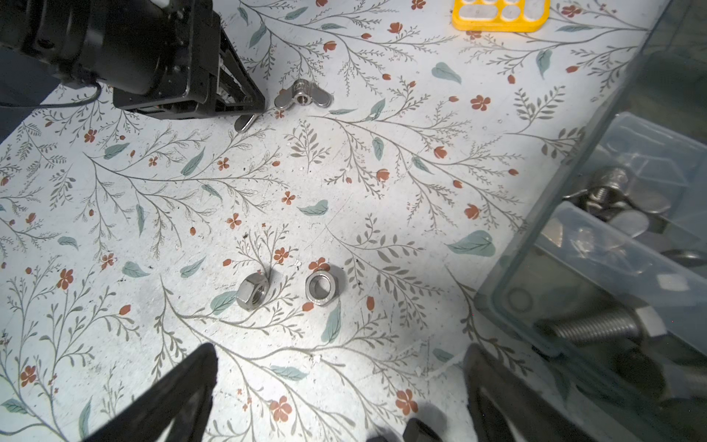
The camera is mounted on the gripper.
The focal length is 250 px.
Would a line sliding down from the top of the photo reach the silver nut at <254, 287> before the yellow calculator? no
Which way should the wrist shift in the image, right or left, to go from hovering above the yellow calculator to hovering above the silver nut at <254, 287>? left
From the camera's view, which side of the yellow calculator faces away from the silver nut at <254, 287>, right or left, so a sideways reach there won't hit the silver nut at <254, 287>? right
